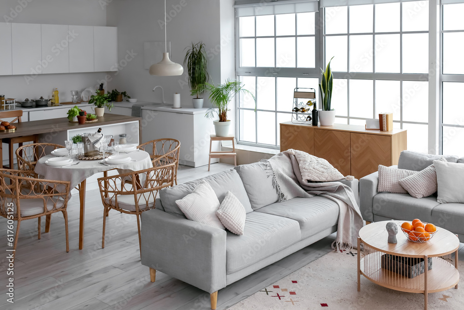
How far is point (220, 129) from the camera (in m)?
7.504
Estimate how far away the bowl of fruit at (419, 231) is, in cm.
348.8
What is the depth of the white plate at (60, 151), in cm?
493.8
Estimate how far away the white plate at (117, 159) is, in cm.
461.9
